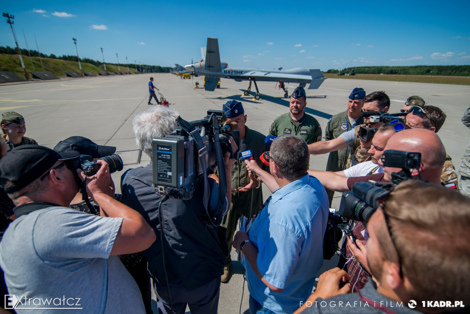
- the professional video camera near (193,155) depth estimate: 90 centimeters
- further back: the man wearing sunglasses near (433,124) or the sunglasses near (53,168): the man wearing sunglasses
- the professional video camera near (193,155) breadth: 28 centimeters
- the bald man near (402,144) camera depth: 106 centimeters
